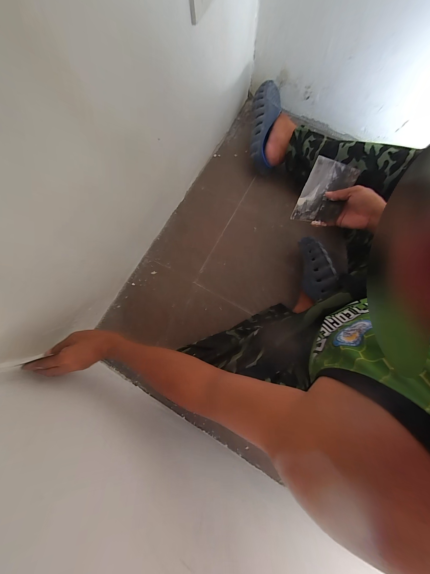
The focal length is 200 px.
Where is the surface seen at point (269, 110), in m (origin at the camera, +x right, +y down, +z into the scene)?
(0.171, -0.557, 0.616)

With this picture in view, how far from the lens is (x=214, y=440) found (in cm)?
51.0

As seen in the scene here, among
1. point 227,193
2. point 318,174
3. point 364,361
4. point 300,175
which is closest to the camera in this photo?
point 364,361

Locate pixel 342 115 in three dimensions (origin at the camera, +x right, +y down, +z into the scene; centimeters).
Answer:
(42.8, -57.6, 65.8)

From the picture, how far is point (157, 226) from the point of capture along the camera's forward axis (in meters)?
0.662

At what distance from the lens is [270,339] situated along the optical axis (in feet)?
1.425

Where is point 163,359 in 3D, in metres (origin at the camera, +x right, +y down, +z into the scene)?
(-0.103, 0.143, 0.386)

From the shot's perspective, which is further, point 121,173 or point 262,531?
point 121,173

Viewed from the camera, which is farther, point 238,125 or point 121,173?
point 238,125

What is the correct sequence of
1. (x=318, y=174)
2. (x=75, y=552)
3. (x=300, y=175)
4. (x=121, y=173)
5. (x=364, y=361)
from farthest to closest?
1. (x=300, y=175)
2. (x=121, y=173)
3. (x=318, y=174)
4. (x=75, y=552)
5. (x=364, y=361)

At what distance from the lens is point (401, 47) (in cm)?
49.2

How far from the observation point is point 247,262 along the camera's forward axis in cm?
63.3

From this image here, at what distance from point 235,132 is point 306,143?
0.296 metres

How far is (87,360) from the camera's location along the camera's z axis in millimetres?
405

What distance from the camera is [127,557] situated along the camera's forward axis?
0.260 m

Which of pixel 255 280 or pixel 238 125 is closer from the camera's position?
pixel 255 280

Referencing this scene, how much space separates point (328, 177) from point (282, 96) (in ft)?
1.493

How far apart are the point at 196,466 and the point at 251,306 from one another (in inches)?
15.99

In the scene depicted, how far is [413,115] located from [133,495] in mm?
1159

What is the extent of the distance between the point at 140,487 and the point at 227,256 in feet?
1.851

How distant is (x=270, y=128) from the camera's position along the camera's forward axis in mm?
600

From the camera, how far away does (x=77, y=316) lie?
1.649 feet

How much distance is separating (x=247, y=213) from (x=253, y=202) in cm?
4.4
